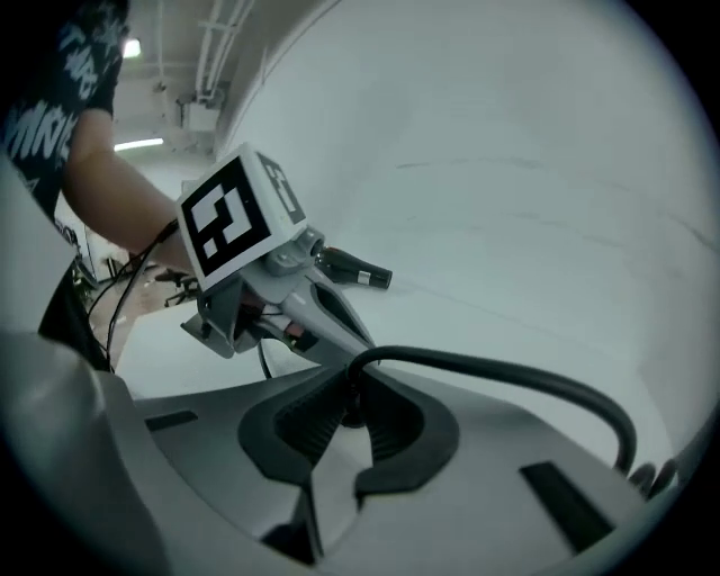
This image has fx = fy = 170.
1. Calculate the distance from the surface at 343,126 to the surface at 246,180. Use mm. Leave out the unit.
586
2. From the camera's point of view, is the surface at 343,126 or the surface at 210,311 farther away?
surface at 343,126
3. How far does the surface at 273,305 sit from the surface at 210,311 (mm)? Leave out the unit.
57
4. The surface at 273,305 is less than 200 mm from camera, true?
yes
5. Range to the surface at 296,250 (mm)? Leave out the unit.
132
